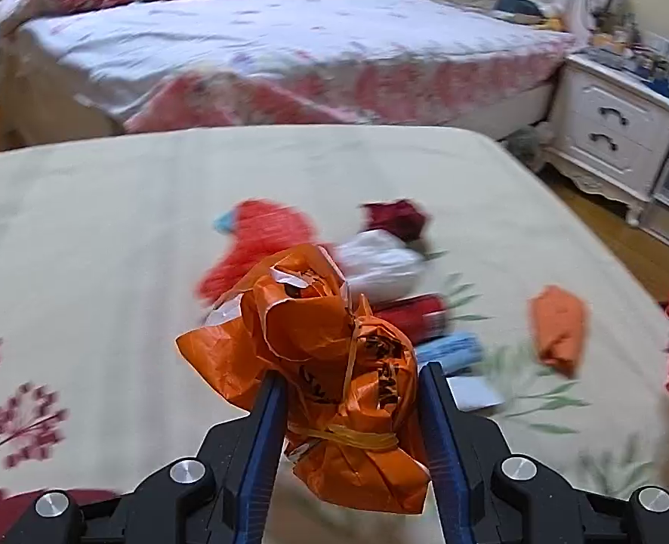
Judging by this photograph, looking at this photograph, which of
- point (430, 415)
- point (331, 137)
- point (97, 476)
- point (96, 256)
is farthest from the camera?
point (331, 137)

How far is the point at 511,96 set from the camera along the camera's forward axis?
132.0 centimetres

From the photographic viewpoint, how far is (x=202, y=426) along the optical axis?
7.13 inches

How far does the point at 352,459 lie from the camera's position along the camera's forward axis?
107mm

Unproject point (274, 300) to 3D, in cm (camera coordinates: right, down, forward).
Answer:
(-1.4, 0.7, 10.9)

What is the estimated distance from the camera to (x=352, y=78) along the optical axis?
0.76m

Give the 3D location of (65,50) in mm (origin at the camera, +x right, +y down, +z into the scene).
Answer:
(-560, -453, 759)

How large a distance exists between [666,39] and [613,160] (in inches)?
27.79

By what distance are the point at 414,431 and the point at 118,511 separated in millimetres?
72

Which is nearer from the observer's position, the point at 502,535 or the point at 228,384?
the point at 502,535

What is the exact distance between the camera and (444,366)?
0.680 ft

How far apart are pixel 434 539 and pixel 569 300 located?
159mm

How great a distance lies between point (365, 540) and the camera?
0.494 ft

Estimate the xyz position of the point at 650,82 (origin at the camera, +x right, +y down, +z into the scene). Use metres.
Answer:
(1.240, -0.749, 1.405)

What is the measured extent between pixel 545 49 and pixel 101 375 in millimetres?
1672

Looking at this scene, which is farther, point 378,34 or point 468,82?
point 468,82

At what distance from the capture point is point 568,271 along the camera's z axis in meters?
0.29

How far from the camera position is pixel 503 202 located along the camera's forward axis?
0.35m

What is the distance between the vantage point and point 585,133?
1601 mm

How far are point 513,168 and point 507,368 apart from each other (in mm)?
242

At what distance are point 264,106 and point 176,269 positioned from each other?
0.41 metres

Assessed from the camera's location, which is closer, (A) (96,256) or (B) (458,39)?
(A) (96,256)

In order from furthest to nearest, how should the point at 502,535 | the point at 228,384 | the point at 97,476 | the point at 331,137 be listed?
1. the point at 331,137
2. the point at 97,476
3. the point at 228,384
4. the point at 502,535
